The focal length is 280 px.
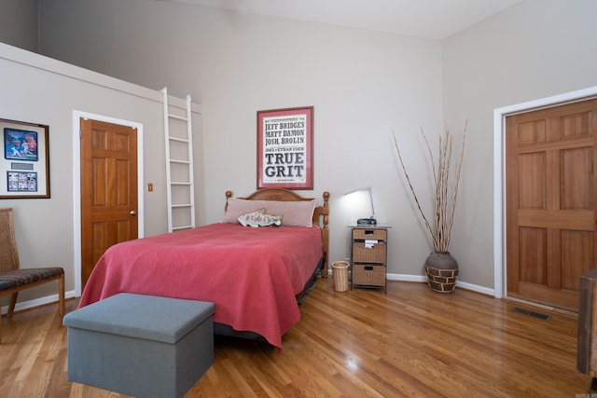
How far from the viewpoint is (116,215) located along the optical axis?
3.31 m

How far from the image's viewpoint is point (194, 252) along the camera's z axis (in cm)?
193

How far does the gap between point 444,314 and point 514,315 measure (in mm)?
613

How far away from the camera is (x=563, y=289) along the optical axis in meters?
2.56

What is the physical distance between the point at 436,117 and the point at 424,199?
1025mm

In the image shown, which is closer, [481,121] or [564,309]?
[564,309]

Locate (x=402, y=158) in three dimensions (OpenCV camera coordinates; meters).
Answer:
(1.31, -0.51, 3.49)

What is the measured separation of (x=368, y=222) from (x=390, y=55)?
6.99ft

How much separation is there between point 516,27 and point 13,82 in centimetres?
483

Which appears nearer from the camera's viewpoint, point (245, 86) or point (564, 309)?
point (564, 309)

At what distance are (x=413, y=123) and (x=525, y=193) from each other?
1.40 m

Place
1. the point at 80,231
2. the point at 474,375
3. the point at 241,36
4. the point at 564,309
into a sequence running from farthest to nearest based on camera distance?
the point at 241,36
the point at 80,231
the point at 564,309
the point at 474,375

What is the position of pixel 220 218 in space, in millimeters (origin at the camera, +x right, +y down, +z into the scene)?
(-1188, 299, 4227)

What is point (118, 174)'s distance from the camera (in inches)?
131

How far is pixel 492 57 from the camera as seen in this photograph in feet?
9.72

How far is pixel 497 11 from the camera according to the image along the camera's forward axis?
2.88 meters

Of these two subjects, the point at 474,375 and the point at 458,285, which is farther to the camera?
the point at 458,285

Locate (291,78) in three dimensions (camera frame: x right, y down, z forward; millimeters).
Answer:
(-98, -1684, 3877)

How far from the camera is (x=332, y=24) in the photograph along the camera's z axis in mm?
3686

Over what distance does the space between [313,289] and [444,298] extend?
1.38 metres

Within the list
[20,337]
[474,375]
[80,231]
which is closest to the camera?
[474,375]

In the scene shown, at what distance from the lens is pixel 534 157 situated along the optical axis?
2.74 m

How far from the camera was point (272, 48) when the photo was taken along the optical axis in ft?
12.9
